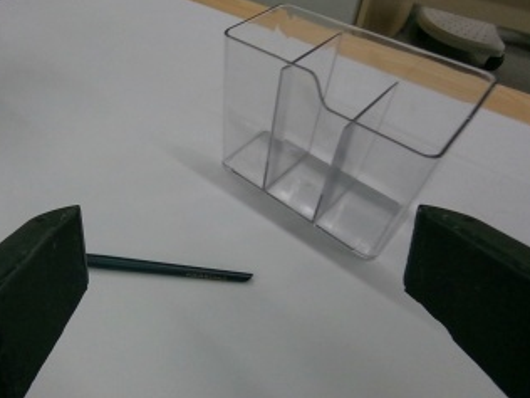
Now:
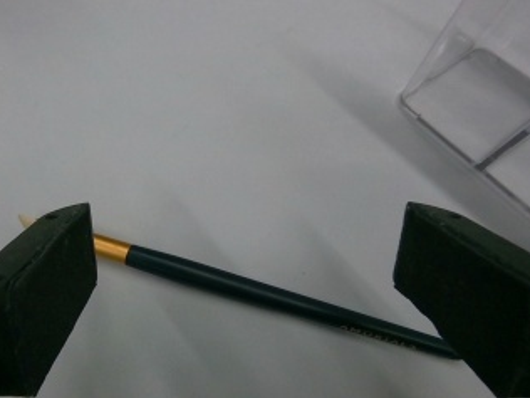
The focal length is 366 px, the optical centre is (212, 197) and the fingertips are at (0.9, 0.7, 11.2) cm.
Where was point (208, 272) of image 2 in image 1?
[127, 260]
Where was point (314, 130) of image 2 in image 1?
[175, 184]
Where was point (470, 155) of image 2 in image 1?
[258, 184]
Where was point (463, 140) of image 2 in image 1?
[255, 178]
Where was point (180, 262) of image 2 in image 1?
[113, 258]
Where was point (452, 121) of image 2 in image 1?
[249, 169]
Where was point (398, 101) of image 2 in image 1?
[222, 163]
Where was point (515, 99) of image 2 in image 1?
[284, 154]
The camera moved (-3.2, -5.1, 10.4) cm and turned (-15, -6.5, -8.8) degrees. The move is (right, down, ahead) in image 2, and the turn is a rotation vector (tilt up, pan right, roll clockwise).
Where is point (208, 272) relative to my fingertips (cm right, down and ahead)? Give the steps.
Same point in image 1: (127, 260)
Lens distortion: small
Corrected for the turn = (127, 260) rotated by (15, 6.5, 8.8) degrees = (169, 153)
Disparity in y = 153 − 272 = -119 px
Pixels from centre = 153 − 197 = -44 px
Depth = (focal length × move down − pixels from centre × move ahead) ÷ disparity = (366 × (-5.1) − (-44) × 10.4) ÷ (-119) = (-1866.6 − (-457.6)) ÷ (-119) = -1409 ÷ (-119) = 11.8 cm
Right of the camera = (x − centre x) × depth ÷ focal length = (208 − 212) × 11.8 ÷ 366 = -0.1 cm
Down from the camera = (y − centre y) × depth ÷ focal length = (272 − 197) × 11.8 ÷ 366 = 2.4 cm
From the fingertips = (right, down, depth) − fingertips = (-0.1, 2.4, 11.8) − (0.9, 0.7, 11.2) = (-1.0, 1.7, 0.6) cm
Would closing now pinch that exact spot? no
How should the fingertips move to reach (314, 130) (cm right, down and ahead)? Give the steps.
Same point in image 1: (175, 184)
Lens distortion: small
Corrected for the turn = (175, 184) rotated by (15, 6.5, 8.8) degrees = (226, 83)
Disparity in x = 226 − 314 = -88 px
Pixels from centre = 226 − 212 = 14 px
Depth = (focal length × move right − pixels from centre × move ahead) ÷ disparity = (366 × (-3.2) − 14 × 10.4) ÷ (-88) = (-1171.2 − 145.6) ÷ (-88) = -1316.8 ÷ (-88) = 15.0 cm
Right of the camera = (x − centre x) × depth ÷ focal length = (314 − 212) × 15.0 ÷ 366 = 4.2 cm
Down from the camera = (y − centre y) × depth ÷ focal length = (130 − 197) × 15.0 ÷ 366 = -2.7 cm
From the fingertips = (right, down, depth) − fingertips = (4.2, -2.7, 15.0) − (0.9, 0.7, 11.2) = (3.3, -3.4, 3.8) cm
Would closing now pinch that exact spot? no
